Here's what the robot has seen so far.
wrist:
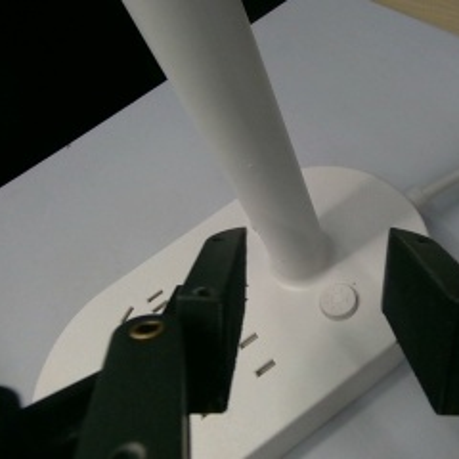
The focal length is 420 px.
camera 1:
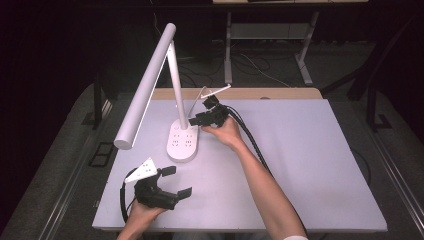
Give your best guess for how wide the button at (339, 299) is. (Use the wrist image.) roughly 1.4 centimeters
